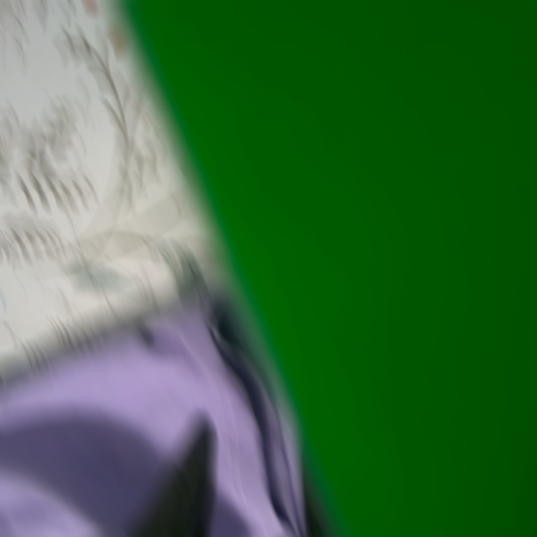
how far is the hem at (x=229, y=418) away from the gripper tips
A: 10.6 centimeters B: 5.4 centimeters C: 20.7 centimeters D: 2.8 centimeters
D

